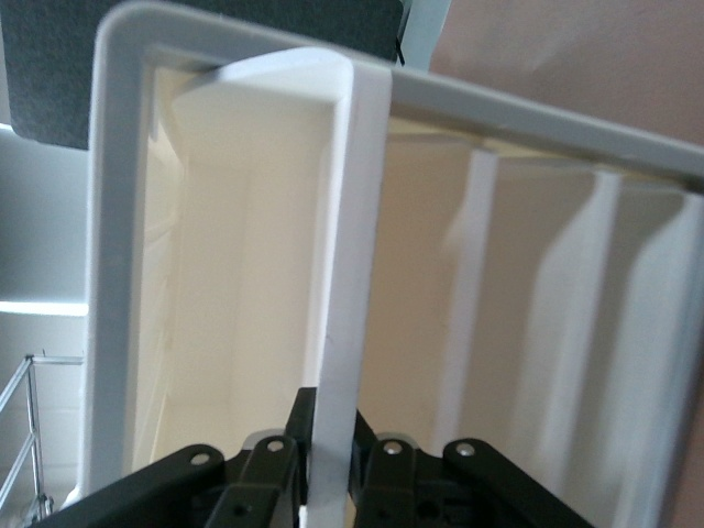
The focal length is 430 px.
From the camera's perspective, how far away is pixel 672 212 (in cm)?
22.3

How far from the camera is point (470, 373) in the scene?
0.247 meters

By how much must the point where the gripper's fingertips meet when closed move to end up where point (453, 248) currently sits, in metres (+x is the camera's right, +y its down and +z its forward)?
(0.052, -0.071, 0.018)

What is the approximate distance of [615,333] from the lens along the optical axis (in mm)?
247

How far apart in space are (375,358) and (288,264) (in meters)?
0.090

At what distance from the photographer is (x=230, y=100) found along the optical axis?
0.495ft

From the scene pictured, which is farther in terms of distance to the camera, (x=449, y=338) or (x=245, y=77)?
(x=449, y=338)

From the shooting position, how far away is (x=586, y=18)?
1.075 ft

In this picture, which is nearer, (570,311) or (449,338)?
(449,338)

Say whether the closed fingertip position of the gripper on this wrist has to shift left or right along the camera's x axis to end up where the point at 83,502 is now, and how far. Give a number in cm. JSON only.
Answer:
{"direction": "left", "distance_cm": 5.2}

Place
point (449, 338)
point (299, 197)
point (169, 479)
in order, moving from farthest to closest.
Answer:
point (299, 197) → point (449, 338) → point (169, 479)

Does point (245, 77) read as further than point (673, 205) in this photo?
No

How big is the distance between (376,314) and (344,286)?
0.343 feet

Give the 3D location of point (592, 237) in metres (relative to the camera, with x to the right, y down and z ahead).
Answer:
(0.111, -0.015, 0.198)

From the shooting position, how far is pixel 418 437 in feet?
0.643

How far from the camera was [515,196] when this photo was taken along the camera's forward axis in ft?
0.673

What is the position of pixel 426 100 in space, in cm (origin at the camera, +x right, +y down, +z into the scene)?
(2.6, -6.1, 15.3)

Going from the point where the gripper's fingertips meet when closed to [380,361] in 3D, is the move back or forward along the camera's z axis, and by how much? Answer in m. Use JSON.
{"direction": "forward", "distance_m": 0.050}

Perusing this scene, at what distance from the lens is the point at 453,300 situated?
18.1cm

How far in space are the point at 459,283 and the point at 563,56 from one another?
27.6 centimetres

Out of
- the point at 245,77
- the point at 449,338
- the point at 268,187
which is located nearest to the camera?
the point at 245,77

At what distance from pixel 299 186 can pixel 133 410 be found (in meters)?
0.152

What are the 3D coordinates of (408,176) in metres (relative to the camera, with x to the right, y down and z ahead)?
(0.024, -0.042, 0.194)

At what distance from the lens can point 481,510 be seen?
0.093 metres

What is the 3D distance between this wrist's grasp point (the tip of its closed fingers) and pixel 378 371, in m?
0.056

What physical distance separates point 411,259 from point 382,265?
1.6 centimetres

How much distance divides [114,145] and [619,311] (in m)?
0.261
